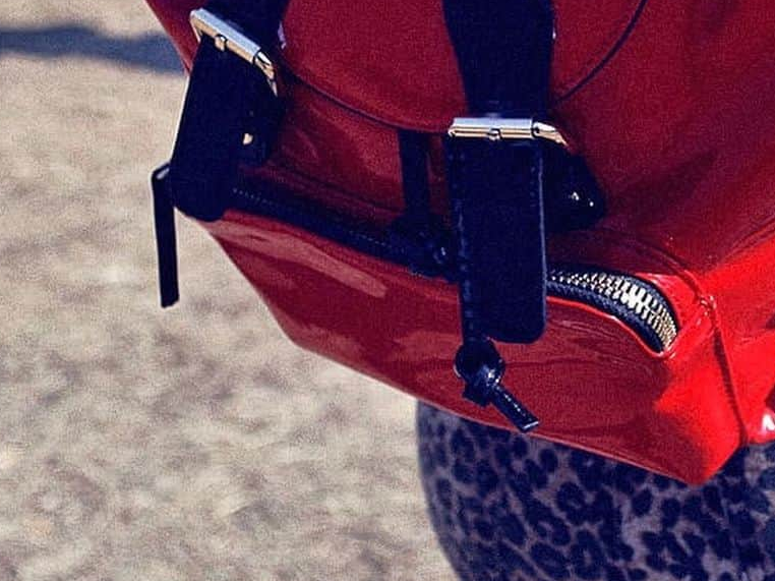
Question: I need the actual distance from the gold buckle at 504,129 to the surface at 534,287, not the on-screen one. Roughly is fine.
Answer: 6 cm

Question: Guess how far the zipper at 440,263 is from the lens. Roughly is fine.
Answer: 81 cm

Question: For this image, determine the depth of the black leather buckle strap at 497,171. Roughly is fine.
Answer: 76 cm

Question: How far into the scene is the gold buckle at 504,129, counting from the camera? Roughly is fine.
Answer: 76 cm

